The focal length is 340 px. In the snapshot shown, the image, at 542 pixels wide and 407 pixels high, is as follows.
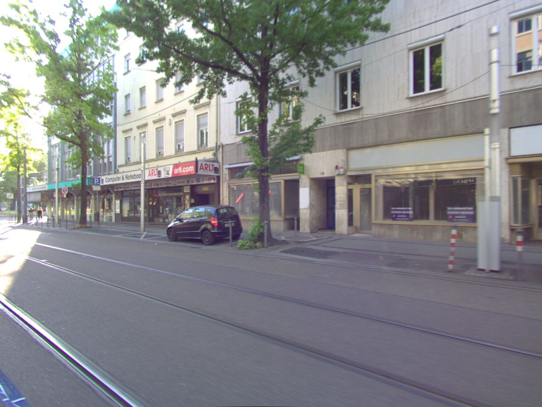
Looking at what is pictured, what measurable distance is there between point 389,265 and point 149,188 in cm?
2116

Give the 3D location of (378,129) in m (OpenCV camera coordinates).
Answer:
(4.45, -2.99, 14.18)

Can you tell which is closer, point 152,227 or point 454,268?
point 454,268

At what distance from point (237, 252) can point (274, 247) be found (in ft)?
4.46

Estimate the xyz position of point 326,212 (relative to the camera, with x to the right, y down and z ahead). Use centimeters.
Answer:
(286, 46, 1753)

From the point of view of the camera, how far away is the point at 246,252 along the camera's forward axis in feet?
39.2

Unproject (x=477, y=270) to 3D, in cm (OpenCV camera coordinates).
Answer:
(491, 155, 826)

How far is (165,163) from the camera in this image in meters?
24.6

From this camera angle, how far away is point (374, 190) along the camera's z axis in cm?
1434

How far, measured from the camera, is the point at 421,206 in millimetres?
21263

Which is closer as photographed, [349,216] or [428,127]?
[428,127]

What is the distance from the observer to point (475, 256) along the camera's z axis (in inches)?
391

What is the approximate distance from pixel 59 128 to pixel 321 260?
72.9 feet

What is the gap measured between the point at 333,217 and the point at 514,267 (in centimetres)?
929

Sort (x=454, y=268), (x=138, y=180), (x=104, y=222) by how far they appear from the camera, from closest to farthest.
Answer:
(x=454, y=268) → (x=138, y=180) → (x=104, y=222)

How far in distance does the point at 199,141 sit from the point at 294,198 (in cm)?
814

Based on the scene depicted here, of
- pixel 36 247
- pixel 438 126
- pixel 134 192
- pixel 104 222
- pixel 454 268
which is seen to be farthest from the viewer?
pixel 104 222

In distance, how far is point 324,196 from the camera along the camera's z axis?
684 inches

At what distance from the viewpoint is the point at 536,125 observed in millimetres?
10982

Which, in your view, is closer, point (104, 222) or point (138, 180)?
point (138, 180)

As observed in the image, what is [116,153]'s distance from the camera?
2984 cm

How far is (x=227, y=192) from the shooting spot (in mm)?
20202

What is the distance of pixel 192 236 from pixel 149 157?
1397 centimetres
